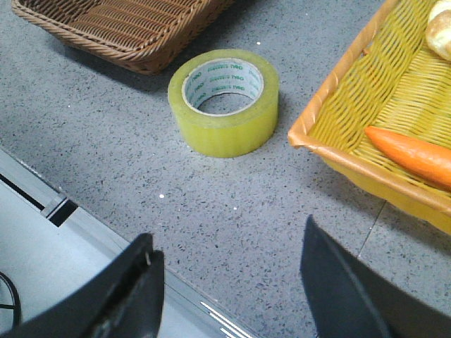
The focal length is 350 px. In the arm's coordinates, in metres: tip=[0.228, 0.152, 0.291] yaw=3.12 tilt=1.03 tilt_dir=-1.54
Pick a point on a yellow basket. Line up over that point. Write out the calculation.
Yellow basket: at (390, 84)
Going straight down, the gripper lands: below the image
Offset right in the image ≈ 0.155 m
Offset up in the image ≈ 0.235 m
Image right, in the arm's axes = (cos(yaw), sin(yaw)) = (cos(3.12), sin(3.12)) = (-1.000, 0.022)
Image up, in the arm's axes = (-sin(yaw), cos(yaw)) = (-0.022, -1.000)
Move = offset right × image right + offset up × image up = 0.155 × (-1.000, 0.022) + 0.235 × (-0.022, -1.000) = (-0.160, -0.232) m
Goal = tip + move = (0.228, 0.152) + (-0.160, -0.232) = (0.068, -0.080) m
Distance to move = √((-0.160)² + (-0.232)²) = 0.282 m
Lined up before moving (within 0.02 m)? 0.282 ≥ 0.02, so no
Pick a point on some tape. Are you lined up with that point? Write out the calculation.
Tape: at (218, 72)
Going straight down, the gripper lands: below the image
Offset right in the image ≈ -0.021 m
Offset up in the image ≈ 0.265 m
Image right, in the arm's axes = (cos(yaw), sin(yaw)) = (cos(3.12), sin(3.12)) = (-1.000, 0.022)
Image up, in the arm's axes = (-sin(yaw), cos(yaw)) = (-0.022, -1.000)
Move = offset right × image right + offset up × image up = -0.021 × (-1.000, 0.022) + 0.265 × (-0.022, -1.000) = (0.015, -0.265) m
Goal = tip + move = (0.228, 0.152) + (0.015, -0.265) = (0.243, -0.113) m
Distance to move = √(0.015² + (-0.265)²) = 0.265 m
Lined up (within 0.02 m)? 0.265 ≥ 0.02, so no
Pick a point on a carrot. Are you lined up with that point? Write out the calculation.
Carrot: at (425, 158)
Going straight down, the gripper lands: below the image
Offset right in the image ≈ 0.146 m
Offset up in the image ≈ 0.127 m
Image right, in the arm's axes = (cos(yaw), sin(yaw)) = (cos(3.12), sin(3.12)) = (-1.000, 0.022)
Image up, in the arm's axes = (-sin(yaw), cos(yaw)) = (-0.022, -1.000)
Move = offset right × image right + offset up × image up = 0.146 × (-1.000, 0.022) + 0.127 × (-0.022, -1.000) = (-0.149, -0.124) m
Goal = tip + move = (0.228, 0.152) + (-0.149, -0.124) = (0.079, 0.028) m
Distance to move = √((-0.149)² + (-0.124)²) = 0.194 m
Lined up (within 0.02 m)? 0.194 ≥ 0.02, so no
